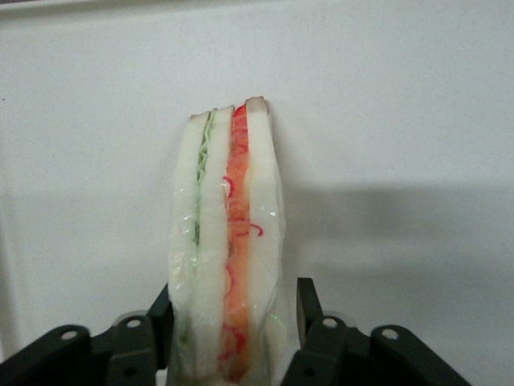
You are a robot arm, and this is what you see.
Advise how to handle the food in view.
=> Hold it gently by its sides, since squeezing hard could crush the soft bread and push out the filling.
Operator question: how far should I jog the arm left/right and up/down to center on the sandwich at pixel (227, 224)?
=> left by 0.5 cm / up by 4.0 cm
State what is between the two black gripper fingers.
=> A wrapped sandwich is between the two black gripper fingers.
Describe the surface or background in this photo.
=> It is a plain, smooth, whitish surface with a soft shadow across it.
